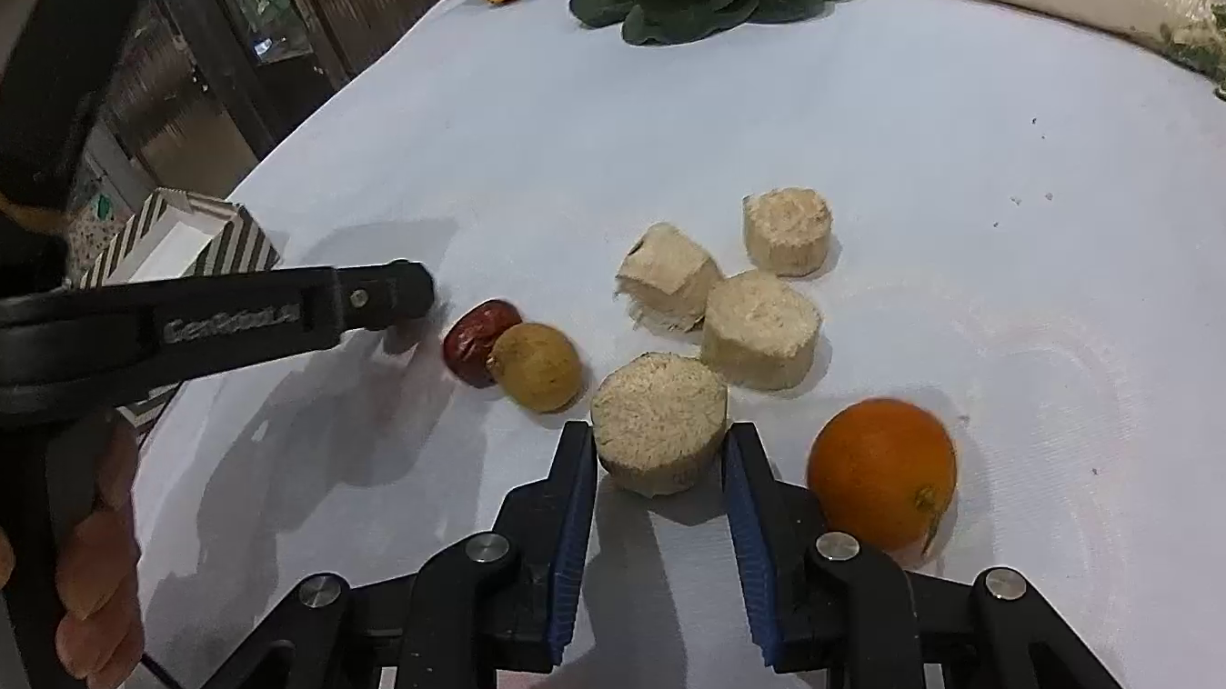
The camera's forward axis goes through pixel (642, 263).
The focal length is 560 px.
Q: I need the 3D location of the pale round cut chunk in the camera's coordinate frame (x right, y down, z forward). What is it in mm?
A: (3, 25, 116)
